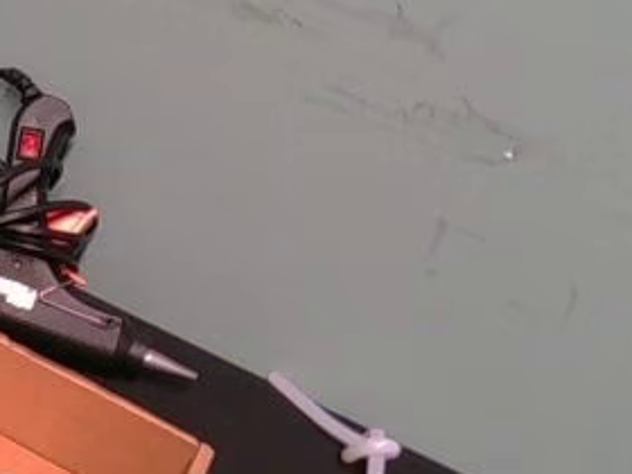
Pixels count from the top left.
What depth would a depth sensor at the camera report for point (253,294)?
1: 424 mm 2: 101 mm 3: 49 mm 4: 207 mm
1: 424 mm
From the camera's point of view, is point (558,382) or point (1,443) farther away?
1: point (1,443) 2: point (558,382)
2: point (558,382)
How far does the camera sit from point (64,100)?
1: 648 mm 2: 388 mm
2: 388 mm
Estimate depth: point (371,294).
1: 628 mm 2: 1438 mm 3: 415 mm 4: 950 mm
3: 415 mm
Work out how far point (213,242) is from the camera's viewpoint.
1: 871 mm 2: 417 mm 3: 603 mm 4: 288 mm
2: 417 mm
